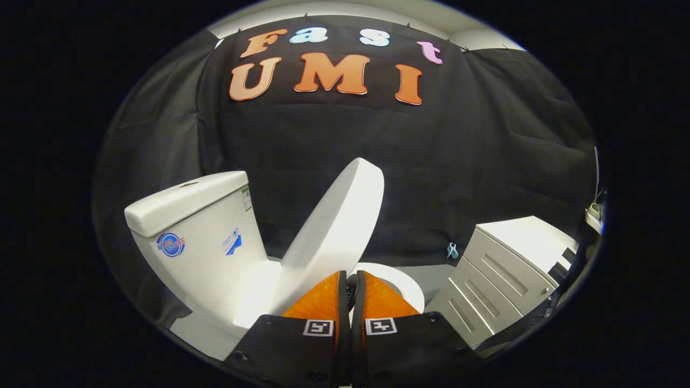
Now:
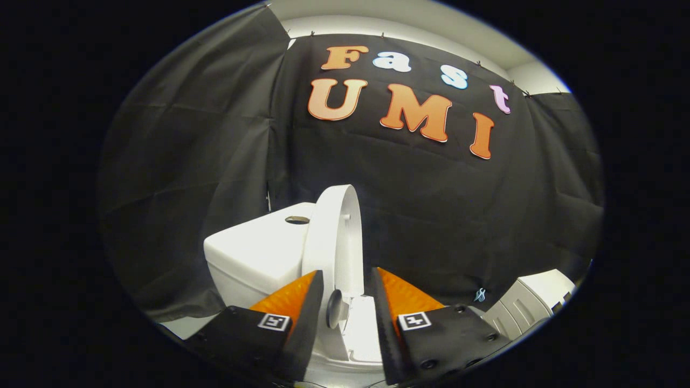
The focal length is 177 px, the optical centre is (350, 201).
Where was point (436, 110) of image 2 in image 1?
[352, 67]
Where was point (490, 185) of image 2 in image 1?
[428, 130]
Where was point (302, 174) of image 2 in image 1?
[234, 154]
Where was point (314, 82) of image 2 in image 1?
[233, 70]
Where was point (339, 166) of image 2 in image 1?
[262, 139]
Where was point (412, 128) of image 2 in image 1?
[327, 87]
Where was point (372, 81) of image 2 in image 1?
[287, 56]
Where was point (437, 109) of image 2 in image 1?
[354, 66]
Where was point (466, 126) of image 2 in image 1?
[388, 77]
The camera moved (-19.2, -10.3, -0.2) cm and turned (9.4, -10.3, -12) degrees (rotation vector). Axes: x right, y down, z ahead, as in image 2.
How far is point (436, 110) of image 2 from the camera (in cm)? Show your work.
Match in image 1: (352, 67)
Lens distortion: too large to triangulate
Estimated depth ≈ 84.4 cm
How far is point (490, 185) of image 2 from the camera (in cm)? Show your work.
Match in image 1: (428, 130)
Lens distortion: too large to triangulate
Estimated depth ≈ 86.4 cm
